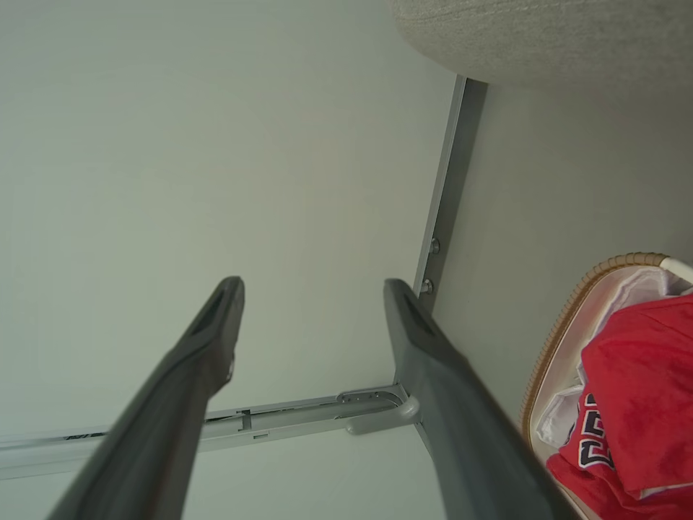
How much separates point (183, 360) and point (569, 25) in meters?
0.215

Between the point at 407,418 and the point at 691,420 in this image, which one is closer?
the point at 691,420

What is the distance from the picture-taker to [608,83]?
0.195 meters

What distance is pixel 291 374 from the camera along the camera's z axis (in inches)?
34.30

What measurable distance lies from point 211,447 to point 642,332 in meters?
0.768

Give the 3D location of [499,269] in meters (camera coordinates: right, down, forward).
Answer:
(0.280, 0.018, 0.694)

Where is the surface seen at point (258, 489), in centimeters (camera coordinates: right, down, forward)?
(-17.5, 45.8, 68.1)

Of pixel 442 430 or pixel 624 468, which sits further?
pixel 624 468

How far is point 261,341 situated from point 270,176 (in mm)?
386

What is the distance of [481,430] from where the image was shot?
0.067m

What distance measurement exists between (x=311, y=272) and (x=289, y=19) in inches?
17.89

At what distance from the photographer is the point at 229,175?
608 mm

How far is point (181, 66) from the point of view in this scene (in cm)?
51.0

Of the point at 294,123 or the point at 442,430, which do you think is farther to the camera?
the point at 294,123

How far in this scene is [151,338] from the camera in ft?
2.334

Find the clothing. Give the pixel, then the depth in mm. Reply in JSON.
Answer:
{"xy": [669, 390], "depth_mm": 291}

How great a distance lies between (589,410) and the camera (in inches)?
13.99

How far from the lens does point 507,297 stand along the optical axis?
681mm
